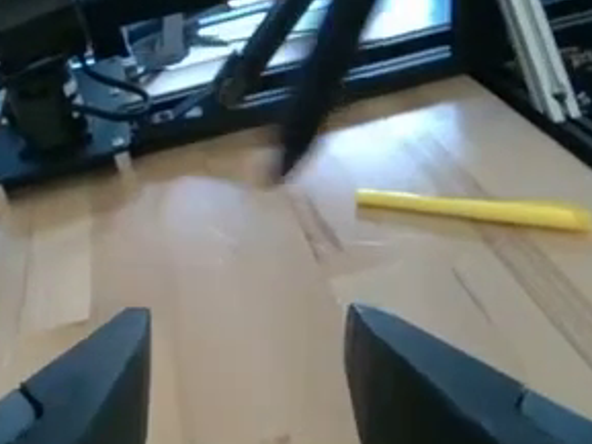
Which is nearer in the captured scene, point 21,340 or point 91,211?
point 21,340

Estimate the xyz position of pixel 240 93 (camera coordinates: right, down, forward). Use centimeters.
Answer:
(-4.7, -10.6, 54.5)

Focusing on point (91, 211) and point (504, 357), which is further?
point (91, 211)

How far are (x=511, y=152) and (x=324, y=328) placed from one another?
0.21 m

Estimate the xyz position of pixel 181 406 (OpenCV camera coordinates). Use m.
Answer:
(-0.058, 0.092, 0.327)

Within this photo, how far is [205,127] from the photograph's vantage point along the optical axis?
1.800 ft

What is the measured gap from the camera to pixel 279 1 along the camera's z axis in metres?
0.52

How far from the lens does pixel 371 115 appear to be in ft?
1.81

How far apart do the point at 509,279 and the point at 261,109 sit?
25.9 centimetres

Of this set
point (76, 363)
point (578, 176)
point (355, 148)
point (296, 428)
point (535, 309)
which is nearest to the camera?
point (76, 363)

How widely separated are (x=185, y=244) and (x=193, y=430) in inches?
6.05

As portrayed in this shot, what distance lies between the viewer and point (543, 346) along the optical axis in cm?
33.6

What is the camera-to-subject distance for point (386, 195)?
1.458ft

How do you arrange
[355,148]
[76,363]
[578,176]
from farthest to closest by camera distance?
[355,148] > [578,176] > [76,363]

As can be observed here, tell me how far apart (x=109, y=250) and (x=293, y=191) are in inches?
5.33

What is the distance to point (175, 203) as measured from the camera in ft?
1.58

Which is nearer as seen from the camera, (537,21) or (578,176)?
(578,176)

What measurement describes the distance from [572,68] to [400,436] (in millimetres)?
588

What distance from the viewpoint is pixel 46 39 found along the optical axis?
1.572ft

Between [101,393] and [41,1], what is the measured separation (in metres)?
0.47

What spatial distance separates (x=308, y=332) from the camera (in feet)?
1.18

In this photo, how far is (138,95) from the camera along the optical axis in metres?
0.56

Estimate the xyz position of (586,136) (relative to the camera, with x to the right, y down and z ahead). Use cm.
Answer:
(19.2, -5.8, 48.0)
